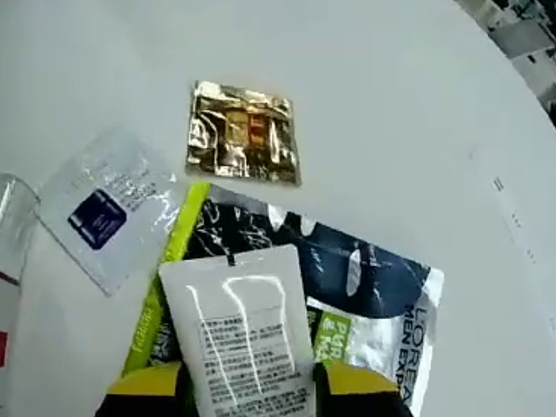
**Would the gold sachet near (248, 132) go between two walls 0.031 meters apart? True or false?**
false

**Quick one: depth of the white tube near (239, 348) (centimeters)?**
Along the camera's viewing axis, the white tube near (239, 348) is 12.2 centimeters out.

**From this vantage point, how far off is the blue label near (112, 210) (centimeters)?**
In camera coordinates, the blue label near (112, 210) has a depth of 14.0 centimeters.

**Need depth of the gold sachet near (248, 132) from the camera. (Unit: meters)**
The gold sachet near (248, 132) is at a depth of 0.181 meters.

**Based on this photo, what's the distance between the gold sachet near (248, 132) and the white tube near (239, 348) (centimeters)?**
The distance of the gold sachet near (248, 132) from the white tube near (239, 348) is about 12.0 centimeters.

